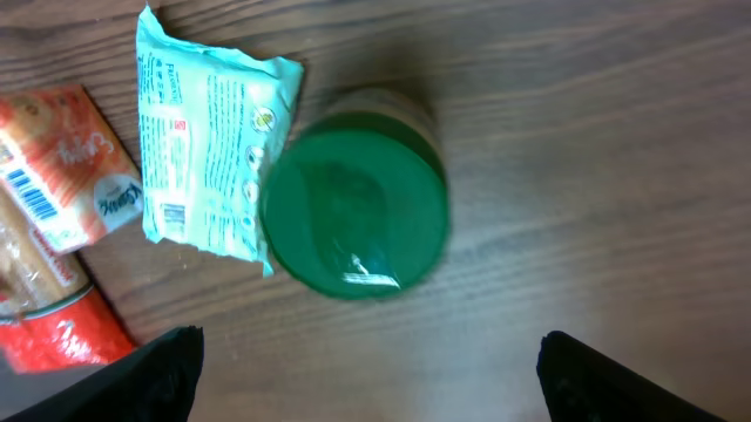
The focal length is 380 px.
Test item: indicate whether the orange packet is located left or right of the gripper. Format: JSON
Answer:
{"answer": "left"}
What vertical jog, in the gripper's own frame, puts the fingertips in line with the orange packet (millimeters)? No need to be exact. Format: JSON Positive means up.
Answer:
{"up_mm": 11}
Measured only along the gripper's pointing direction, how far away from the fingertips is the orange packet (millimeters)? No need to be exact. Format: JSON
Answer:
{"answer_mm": 99}
